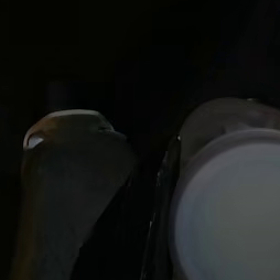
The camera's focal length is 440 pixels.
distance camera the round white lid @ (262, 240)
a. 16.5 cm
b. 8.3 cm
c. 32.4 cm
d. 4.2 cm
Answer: b. 8.3 cm
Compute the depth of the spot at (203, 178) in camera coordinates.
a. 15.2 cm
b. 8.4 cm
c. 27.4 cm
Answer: b. 8.4 cm
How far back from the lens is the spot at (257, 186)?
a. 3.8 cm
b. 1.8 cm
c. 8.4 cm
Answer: c. 8.4 cm
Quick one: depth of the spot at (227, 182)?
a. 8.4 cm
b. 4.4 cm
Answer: a. 8.4 cm
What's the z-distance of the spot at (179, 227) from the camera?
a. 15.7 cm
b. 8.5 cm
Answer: b. 8.5 cm
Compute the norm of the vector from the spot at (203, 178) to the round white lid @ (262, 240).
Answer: 1.7 cm
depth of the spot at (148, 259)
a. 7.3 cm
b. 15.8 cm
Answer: a. 7.3 cm
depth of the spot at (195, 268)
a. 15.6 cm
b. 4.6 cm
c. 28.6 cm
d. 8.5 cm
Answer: d. 8.5 cm
